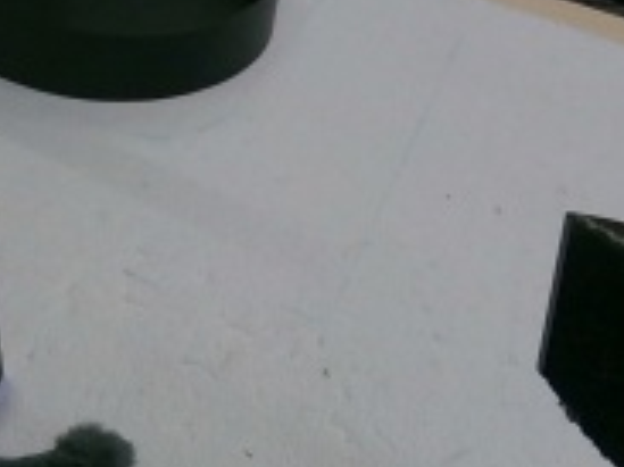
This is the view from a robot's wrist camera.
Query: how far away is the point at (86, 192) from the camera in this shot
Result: From the lens, the point at (86, 192) is about 25.7 cm away.
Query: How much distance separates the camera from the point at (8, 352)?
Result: Looking through the camera, the point at (8, 352) is about 20.4 cm away.
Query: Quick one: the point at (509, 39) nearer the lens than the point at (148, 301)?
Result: no
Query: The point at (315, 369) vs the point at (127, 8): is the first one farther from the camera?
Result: no
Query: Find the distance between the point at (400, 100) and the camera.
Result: The point at (400, 100) lies at roughly 33.6 cm from the camera.
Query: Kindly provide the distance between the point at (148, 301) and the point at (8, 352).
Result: Between the point at (148, 301) and the point at (8, 352), the distance is 4.5 cm.
